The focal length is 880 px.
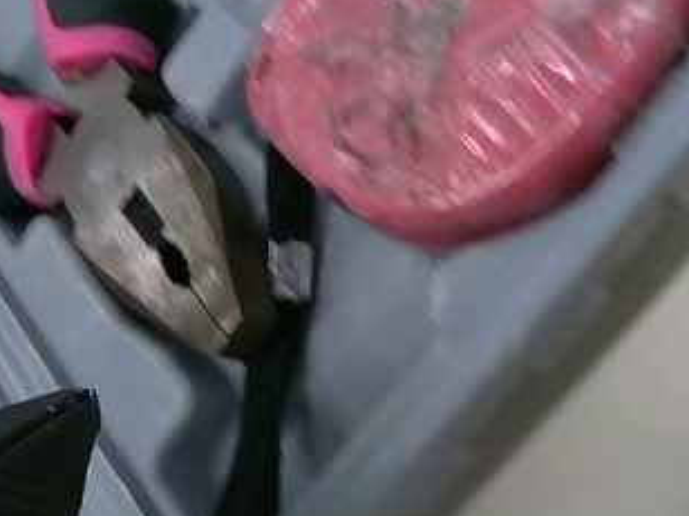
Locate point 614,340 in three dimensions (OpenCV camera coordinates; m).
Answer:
(0.034, 0.010, 0.110)

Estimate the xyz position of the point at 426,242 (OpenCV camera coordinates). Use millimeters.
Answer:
(10, -2, 109)

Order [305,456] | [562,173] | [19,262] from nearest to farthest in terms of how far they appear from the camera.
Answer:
[562,173]
[305,456]
[19,262]

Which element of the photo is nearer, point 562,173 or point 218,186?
point 562,173

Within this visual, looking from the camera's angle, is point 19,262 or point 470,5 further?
point 19,262

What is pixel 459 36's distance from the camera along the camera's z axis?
0.11m

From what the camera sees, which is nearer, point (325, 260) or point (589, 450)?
point (589, 450)

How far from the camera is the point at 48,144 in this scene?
0.16 m

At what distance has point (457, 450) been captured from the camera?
105mm

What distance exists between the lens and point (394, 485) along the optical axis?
0.10m

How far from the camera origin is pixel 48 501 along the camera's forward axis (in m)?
0.09

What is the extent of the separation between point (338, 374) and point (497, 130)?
0.04 meters

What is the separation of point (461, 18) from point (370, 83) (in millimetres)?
14

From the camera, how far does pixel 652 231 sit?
101 millimetres

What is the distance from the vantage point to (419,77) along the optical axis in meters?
0.11

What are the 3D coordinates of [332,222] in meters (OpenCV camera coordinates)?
(-0.002, -0.005, 0.133)

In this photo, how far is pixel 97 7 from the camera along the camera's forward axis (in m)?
0.15

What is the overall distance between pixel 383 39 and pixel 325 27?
1.0 centimetres

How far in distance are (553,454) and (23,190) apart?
0.10 m

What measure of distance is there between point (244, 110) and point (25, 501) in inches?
3.20

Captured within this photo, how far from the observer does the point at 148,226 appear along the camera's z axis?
0.14 m

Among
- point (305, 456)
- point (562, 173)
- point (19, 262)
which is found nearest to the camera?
point (562, 173)

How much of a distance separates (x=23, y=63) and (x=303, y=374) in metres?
0.10
